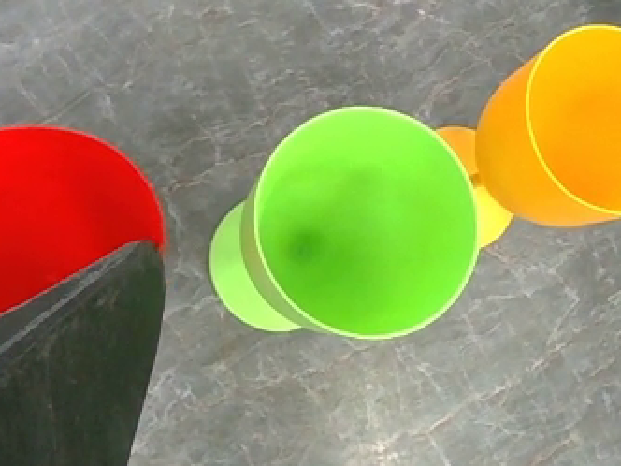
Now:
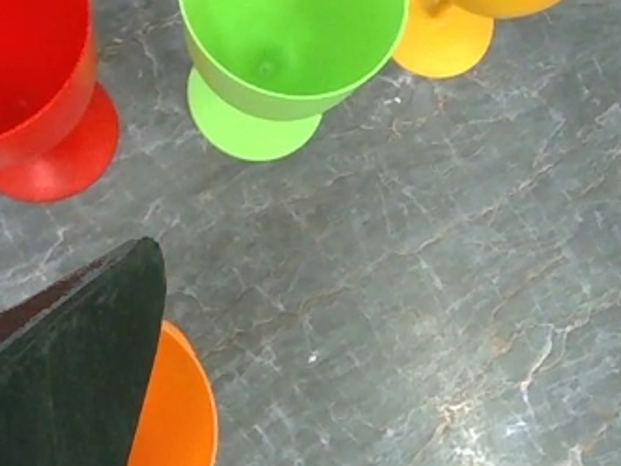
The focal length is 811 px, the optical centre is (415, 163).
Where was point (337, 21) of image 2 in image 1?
[389, 225]
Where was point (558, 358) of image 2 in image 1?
out of view
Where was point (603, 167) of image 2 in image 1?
[613, 348]
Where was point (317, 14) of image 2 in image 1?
[365, 210]
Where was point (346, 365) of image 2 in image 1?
out of view
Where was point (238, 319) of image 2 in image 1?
out of view
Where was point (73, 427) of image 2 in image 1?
on the gripper
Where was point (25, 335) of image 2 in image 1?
on the gripper
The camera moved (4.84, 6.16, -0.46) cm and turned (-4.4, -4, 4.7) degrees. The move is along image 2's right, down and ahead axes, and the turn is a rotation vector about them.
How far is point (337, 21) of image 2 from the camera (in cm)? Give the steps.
In image 1: (389, 225)
Lens distortion: small
Corrected for the turn = (389, 225) rotated by (4.4, 4, -4.7) degrees = (448, 162)
Shift in y = 162 - 21 = 141 px
Pixels from centre = 162 - 163 = -1 px
Depth = (focal length * move down - pixels from centre * move ahead) / shift = (811 * 6.16 - (-1) * (-0.46)) / 141 = (4995.76 - 0.46) / 141 = 4995.3 / 141 = 35.4 cm
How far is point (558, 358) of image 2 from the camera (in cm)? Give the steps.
In image 1: out of view, so can't triangulate
Depth ~ 47.0 cm
